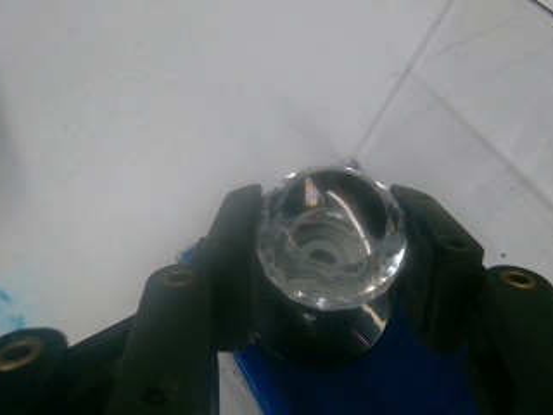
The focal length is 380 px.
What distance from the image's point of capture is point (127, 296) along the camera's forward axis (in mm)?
157

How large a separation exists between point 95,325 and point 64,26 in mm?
191

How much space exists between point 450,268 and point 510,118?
166mm

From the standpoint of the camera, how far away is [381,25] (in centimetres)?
23.6

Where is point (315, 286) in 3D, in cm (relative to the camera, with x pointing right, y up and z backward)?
(0.9, -1.8, -8.4)

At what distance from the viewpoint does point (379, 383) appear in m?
0.126

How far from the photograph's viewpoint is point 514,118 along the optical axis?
7.78 inches

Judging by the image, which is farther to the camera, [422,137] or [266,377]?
[422,137]

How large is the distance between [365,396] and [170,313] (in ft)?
0.292

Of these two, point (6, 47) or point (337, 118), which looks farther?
point (6, 47)

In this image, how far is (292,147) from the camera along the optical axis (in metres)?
0.191

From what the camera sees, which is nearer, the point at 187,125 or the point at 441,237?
the point at 441,237

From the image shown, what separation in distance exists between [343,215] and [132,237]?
4.41 inches

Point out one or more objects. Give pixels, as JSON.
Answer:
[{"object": "clear faceted knob", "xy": [332, 236]}]

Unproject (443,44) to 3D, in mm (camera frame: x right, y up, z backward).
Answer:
(103, 101, -227)

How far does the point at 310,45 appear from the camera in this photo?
22.8cm

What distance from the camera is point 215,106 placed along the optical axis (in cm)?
20.5

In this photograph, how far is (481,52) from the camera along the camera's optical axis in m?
0.223
